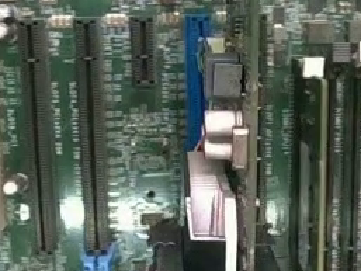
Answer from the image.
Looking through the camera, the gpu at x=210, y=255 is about 12.7 cm away.
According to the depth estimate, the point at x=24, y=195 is 21.7 cm from the camera.
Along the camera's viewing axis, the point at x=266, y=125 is 21.4 cm out.
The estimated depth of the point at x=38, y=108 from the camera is 20.8 cm.
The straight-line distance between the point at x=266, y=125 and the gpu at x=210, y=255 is 9.7 cm.
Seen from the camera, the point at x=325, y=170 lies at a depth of 21.7 cm.
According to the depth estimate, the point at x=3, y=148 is 21.2 cm from the camera.
